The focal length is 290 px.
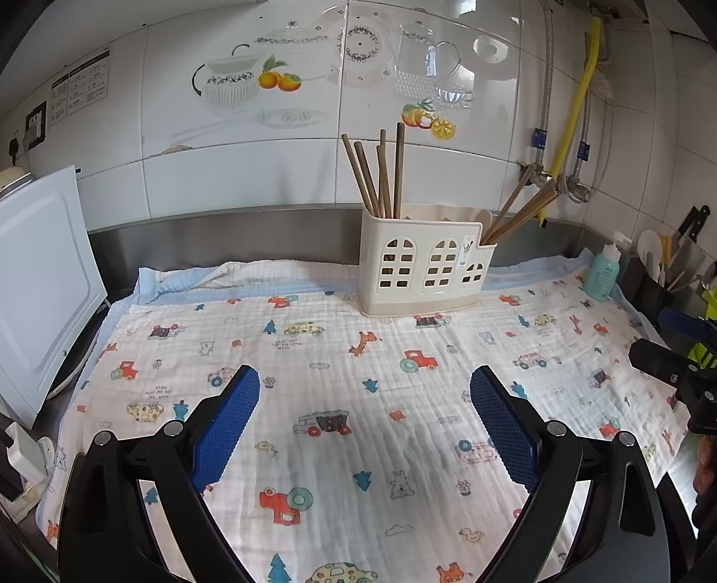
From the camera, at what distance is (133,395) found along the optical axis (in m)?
0.23

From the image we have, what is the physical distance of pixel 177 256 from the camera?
41.2 cm

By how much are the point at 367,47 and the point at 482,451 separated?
54.2cm

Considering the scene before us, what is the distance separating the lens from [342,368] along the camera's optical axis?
309 mm

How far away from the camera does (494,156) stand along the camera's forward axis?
451 millimetres

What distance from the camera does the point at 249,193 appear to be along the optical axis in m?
0.41

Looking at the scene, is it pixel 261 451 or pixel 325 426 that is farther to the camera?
pixel 325 426

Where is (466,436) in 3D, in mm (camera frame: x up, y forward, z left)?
(-142, 238, -105)

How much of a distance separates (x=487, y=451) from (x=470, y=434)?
0.03 meters

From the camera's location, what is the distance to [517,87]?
1.227ft

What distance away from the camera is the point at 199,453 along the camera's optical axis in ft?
0.20

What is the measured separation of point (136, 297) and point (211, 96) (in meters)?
0.34

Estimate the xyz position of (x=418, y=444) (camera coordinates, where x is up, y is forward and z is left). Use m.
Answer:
(-0.142, 0.233, -0.055)

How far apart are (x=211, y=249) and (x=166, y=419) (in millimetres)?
286

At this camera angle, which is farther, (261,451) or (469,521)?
(261,451)

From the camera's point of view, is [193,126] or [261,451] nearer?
[261,451]

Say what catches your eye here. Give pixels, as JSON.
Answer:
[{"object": "dark cup", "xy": [654, 287]}]

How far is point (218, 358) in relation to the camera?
30.1cm
